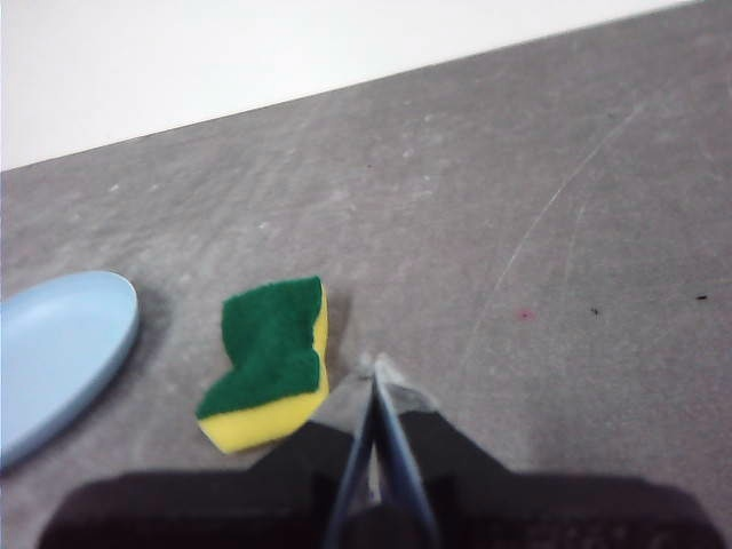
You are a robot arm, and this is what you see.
Please report the distance between the lens and pixel x=528, y=243. No need to be exact. Tell me briefly.
Answer:
Estimated at 35 centimeters.
Please report the distance between the lens and pixel x=577, y=140. No need to be exact. Tell me briefly.
Answer:
Estimated at 44 centimeters.
Please report the distance between the lens and pixel x=329, y=148. No need to be exact. Tell me briefly.
Answer:
Estimated at 59 centimeters.
Please report the distance between the lens and pixel x=601, y=119. No need to be exact. Tell me briefly.
Answer:
Estimated at 46 centimeters.
Please report the distance between the lens and pixel x=525, y=114. No need to be exact. Tell me briefly.
Answer:
Estimated at 51 centimeters.
